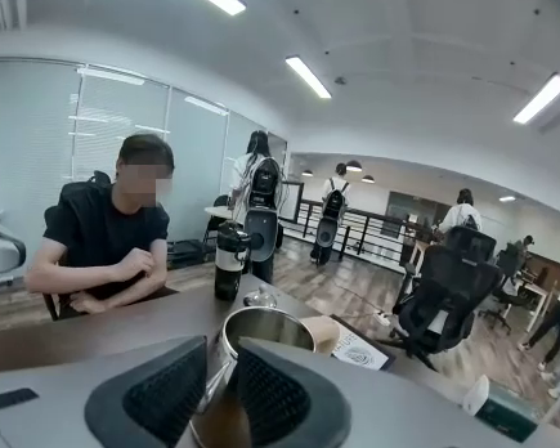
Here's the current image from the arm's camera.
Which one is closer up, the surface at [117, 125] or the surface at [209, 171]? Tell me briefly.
It looks like the surface at [117, 125] is nearer.

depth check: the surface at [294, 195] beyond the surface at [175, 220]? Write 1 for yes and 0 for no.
0

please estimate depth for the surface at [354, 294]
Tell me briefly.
Estimated at 2.54 m.

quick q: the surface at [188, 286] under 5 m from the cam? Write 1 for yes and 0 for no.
1

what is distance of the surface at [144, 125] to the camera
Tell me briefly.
Looks like 1.93 m.

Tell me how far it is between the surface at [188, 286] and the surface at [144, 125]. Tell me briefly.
It comes to 2.08 m.

